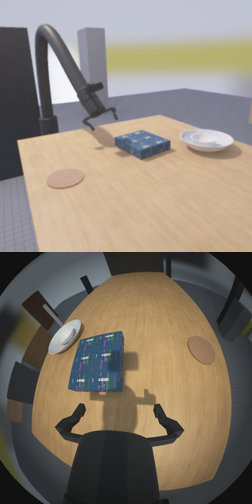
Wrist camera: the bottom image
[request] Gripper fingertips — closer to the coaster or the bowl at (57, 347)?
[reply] coaster
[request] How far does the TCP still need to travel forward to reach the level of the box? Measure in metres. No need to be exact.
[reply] 0.10
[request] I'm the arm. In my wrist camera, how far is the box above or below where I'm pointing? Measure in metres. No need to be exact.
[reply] 0.03 up
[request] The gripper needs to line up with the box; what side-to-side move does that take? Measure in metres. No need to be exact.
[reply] 0.05 left
